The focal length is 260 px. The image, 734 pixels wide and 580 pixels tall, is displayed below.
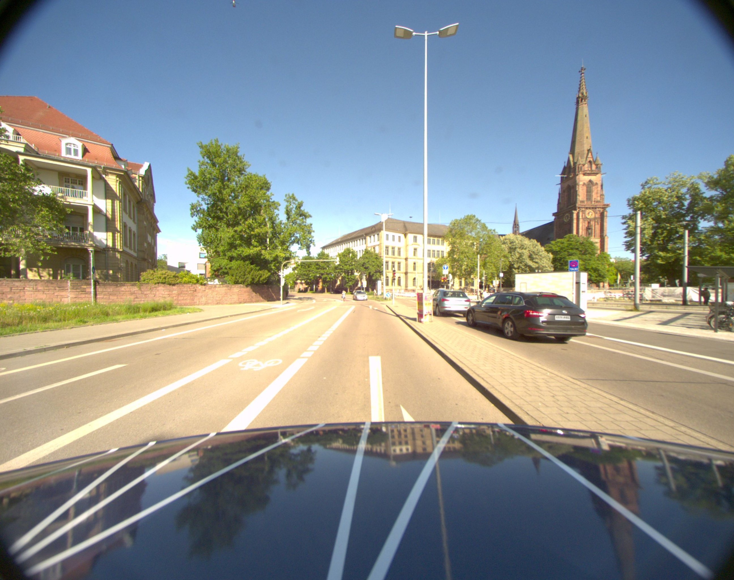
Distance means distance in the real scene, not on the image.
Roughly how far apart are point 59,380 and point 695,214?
68752 millimetres

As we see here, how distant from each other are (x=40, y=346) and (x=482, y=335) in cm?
1448

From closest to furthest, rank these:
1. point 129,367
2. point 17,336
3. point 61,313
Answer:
1. point 129,367
2. point 17,336
3. point 61,313

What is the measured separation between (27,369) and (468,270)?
77084 mm

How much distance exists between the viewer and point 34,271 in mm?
26390

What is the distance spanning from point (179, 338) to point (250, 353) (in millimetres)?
4751

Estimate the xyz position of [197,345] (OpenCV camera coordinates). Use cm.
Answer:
(-571, 174, 861)

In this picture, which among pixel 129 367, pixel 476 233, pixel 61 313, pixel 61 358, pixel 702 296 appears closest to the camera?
pixel 129 367

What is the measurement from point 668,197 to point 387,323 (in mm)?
54823

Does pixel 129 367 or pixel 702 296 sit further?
pixel 702 296

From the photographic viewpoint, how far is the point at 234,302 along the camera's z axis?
2948 centimetres

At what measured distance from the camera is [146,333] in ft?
35.4

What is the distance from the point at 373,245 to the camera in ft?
261

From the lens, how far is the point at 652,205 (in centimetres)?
4542

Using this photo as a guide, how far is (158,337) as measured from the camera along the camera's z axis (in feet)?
33.8

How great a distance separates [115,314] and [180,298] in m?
11.0

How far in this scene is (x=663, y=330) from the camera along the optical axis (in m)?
10.6

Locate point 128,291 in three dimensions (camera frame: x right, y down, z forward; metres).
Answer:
(-20.12, -0.09, 21.61)

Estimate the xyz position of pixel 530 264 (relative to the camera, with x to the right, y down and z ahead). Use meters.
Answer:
(38.74, -6.78, 61.47)

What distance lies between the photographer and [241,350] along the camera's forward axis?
7.54m

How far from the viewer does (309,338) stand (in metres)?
9.24

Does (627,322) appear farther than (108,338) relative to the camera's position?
Yes
